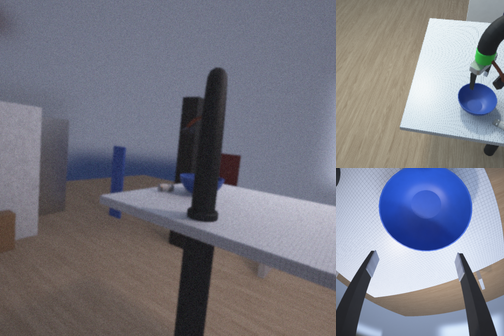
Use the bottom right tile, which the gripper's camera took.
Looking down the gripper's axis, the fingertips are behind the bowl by 15.9 cm.
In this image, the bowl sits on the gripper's right.
